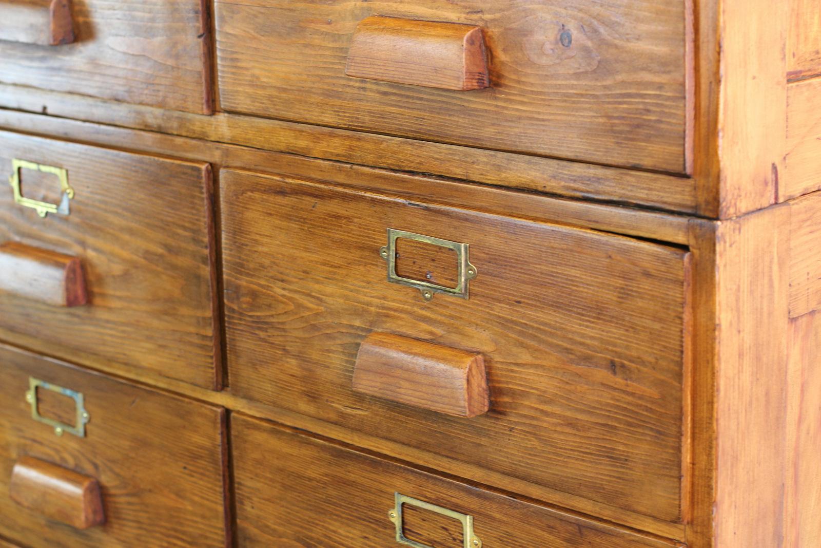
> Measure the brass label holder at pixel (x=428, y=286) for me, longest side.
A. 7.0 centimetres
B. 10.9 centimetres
A.
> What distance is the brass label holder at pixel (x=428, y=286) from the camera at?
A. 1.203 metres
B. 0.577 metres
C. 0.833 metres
A.
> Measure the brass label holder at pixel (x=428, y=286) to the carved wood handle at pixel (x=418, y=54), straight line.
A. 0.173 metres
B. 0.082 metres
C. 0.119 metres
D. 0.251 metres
A.
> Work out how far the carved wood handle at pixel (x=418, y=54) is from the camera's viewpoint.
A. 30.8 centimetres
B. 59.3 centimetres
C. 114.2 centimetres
C.
